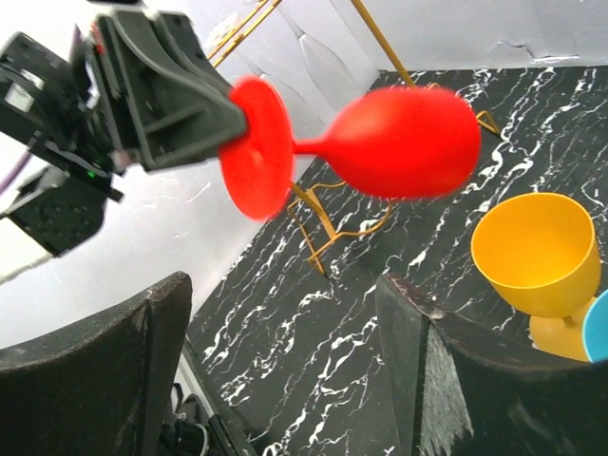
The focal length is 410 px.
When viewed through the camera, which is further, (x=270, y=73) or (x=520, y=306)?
(x=270, y=73)

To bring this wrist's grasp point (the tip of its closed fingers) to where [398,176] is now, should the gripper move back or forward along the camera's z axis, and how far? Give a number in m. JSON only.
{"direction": "forward", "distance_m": 0.105}

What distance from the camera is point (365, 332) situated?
1.813 ft

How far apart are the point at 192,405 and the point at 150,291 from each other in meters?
0.643

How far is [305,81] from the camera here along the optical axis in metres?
0.865

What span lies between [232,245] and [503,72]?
0.594 metres

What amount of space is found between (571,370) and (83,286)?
0.833m

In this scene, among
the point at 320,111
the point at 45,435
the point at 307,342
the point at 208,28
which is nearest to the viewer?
the point at 45,435

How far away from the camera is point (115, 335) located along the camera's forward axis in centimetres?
8.8

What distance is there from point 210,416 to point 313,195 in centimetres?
39.8

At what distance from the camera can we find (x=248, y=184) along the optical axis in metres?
0.232

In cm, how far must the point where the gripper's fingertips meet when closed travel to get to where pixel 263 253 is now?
66.4

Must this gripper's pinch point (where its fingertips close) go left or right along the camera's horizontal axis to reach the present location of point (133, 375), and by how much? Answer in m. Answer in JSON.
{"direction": "left", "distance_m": 0.032}

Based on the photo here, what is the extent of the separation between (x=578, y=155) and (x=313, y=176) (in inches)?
18.76

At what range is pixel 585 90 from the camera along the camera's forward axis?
0.551m

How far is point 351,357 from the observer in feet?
1.783

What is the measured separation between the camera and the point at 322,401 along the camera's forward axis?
533 millimetres

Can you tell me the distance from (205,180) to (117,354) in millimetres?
747

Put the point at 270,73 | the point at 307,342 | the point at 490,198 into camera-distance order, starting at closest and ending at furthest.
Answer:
1. the point at 490,198
2. the point at 307,342
3. the point at 270,73

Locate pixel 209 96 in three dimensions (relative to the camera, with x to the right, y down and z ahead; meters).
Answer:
(-0.054, -0.075, 0.234)

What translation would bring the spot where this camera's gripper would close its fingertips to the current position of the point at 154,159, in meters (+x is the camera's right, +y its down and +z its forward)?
(-0.087, -0.063, 0.114)

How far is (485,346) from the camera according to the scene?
0.080 meters

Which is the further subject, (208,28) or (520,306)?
(208,28)

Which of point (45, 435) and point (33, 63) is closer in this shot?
point (45, 435)

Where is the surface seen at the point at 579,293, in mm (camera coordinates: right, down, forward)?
(198, 47, 293)

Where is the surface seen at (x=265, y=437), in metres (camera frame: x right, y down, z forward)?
(-0.053, 0.286, 0.557)

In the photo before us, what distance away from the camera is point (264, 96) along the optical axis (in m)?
0.207
